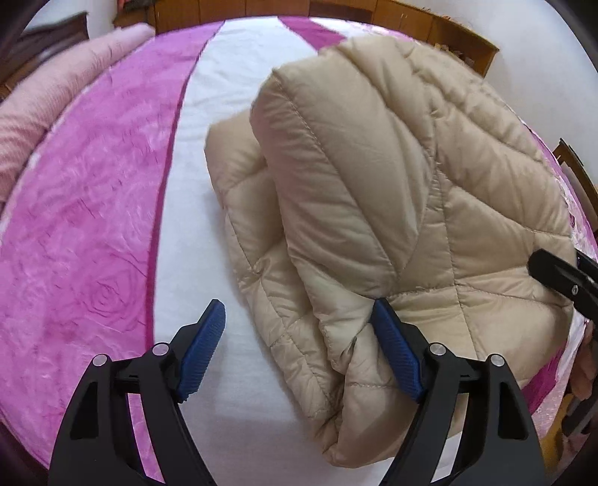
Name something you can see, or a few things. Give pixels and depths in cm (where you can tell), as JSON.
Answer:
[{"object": "wooden chair", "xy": [572, 164]}, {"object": "beige quilted puffer jacket", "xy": [392, 179], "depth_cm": 8.1}]

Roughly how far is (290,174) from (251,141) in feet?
0.178

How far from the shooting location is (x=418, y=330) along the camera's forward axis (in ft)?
0.257

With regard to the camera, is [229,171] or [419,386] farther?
[229,171]

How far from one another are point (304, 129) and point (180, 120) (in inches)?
10.67

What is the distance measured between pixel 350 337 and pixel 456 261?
60 mm

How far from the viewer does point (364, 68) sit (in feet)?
0.258

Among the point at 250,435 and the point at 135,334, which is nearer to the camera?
the point at 250,435

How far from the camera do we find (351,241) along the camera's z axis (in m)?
0.089

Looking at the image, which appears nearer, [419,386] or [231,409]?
[419,386]

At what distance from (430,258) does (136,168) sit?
29.3 cm

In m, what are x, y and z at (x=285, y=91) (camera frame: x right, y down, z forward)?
(-0.005, -0.061, 0.078)

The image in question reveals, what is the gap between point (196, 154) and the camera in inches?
8.82

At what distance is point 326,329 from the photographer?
0.095m

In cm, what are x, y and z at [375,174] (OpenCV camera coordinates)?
(2.9, -2.7, 8.1)

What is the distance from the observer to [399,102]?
0.079 meters

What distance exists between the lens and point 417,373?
0.200 ft

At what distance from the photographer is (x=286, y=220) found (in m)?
0.105
